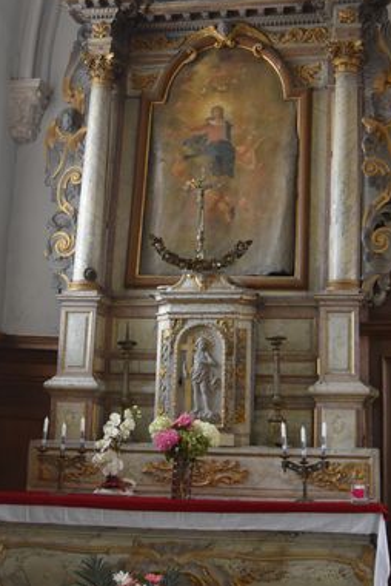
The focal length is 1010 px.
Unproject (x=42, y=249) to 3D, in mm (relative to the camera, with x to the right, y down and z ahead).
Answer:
(-1430, -410, 9451)

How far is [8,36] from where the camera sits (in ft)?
31.4

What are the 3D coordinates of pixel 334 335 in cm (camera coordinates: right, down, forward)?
(109, 33, 799)

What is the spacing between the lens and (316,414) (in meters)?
7.91

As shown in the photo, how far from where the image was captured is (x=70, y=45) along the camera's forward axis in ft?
32.3

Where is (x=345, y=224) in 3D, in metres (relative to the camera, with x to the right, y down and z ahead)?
(1.20, -0.55, 8.11)

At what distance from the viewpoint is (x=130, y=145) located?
9.01 metres

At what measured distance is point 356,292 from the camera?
802 centimetres

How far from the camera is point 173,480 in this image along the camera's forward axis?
7221mm

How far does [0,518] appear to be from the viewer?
6.81 meters

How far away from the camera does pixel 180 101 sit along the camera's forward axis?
29.3 feet

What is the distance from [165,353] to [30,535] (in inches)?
76.6

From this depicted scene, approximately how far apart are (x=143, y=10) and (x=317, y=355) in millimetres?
3429

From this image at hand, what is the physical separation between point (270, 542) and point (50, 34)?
18.4 feet

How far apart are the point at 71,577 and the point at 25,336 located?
2.85 metres

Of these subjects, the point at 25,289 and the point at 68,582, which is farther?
the point at 25,289

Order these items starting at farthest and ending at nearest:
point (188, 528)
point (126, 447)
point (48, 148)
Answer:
point (48, 148) > point (126, 447) > point (188, 528)

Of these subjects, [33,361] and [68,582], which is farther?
[33,361]

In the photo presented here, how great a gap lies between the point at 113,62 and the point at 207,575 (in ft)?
14.8

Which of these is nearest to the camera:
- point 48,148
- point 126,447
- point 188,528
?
point 188,528

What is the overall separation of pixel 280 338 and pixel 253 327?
33cm

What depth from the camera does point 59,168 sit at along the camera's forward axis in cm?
908
